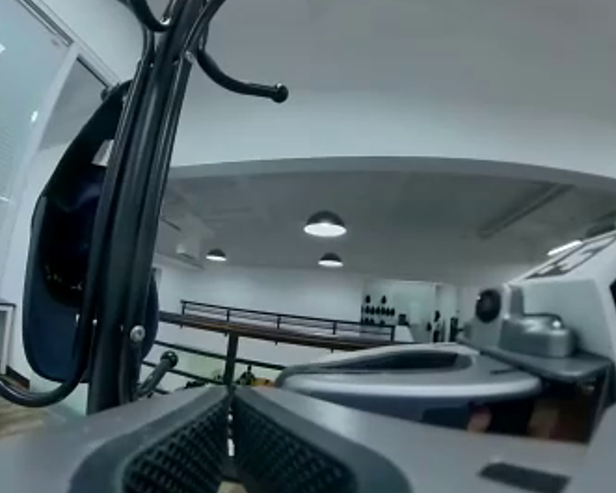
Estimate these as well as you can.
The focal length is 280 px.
Which has the lower depth value, the surface at x=343, y=25 or the surface at x=147, y=97?

surface at x=147, y=97

What is the direct line distance between the rack seen at x=138, y=179 and the surface at x=293, y=302 in m?

5.35

